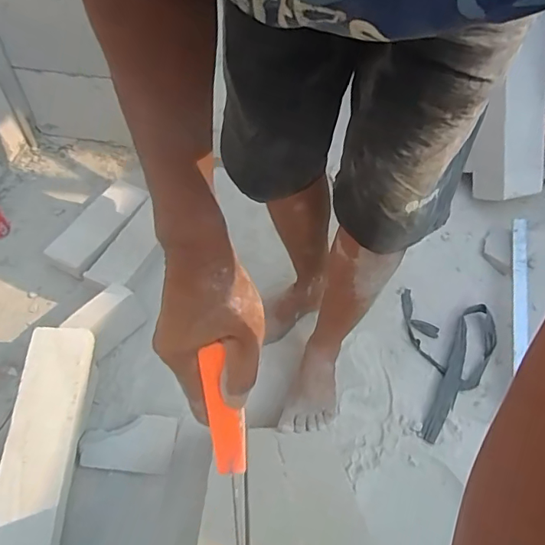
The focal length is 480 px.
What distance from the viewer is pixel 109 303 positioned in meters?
0.968

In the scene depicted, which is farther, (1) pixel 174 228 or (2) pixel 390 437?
(2) pixel 390 437

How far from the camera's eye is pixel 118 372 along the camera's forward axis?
1.009m

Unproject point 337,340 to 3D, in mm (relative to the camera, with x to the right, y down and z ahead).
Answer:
(125, 129, 914)

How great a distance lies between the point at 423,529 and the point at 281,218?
605 millimetres

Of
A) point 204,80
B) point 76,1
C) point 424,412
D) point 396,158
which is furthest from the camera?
point 76,1

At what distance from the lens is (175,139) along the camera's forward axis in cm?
34.1

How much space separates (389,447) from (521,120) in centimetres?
84.9

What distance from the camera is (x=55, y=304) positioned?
109.9 cm

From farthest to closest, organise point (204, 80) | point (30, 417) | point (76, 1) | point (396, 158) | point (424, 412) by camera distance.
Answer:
point (76, 1)
point (424, 412)
point (30, 417)
point (396, 158)
point (204, 80)

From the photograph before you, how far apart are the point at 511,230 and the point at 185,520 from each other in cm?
101.5

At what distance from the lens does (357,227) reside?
0.682 meters

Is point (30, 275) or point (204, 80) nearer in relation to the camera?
point (204, 80)

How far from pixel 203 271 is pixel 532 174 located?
1.197 m

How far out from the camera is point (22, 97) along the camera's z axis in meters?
1.259

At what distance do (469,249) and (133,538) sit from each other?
1.004 m

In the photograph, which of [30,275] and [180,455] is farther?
[30,275]

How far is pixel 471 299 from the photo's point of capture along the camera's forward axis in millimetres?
1143

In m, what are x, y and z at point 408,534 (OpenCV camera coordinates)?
(0.237, 0.458, 0.836)

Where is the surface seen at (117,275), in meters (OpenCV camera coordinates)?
(-0.357, 0.006, 1.102)

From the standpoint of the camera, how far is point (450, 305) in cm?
112.9

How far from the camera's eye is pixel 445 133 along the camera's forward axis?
0.547 metres

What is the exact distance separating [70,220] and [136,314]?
0.336 m
